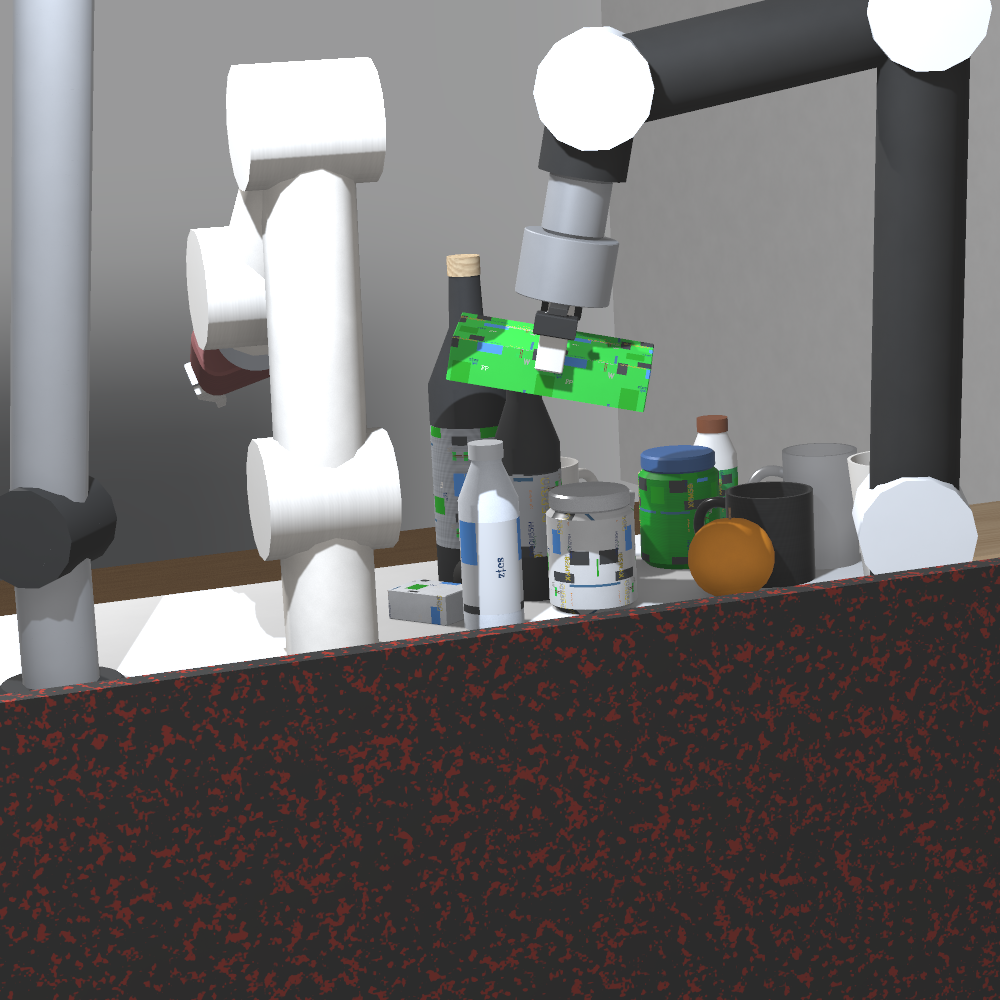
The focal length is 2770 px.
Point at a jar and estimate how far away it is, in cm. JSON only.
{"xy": [591, 548], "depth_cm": 238.2}
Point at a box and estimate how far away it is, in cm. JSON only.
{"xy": [427, 602], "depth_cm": 239.3}
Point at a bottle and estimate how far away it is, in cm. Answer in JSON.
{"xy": [490, 541], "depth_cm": 234.1}
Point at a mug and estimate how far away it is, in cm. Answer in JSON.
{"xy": [779, 522], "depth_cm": 245.4}
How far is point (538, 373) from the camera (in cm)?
221.2
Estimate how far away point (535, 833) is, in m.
1.88
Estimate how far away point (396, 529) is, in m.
2.11
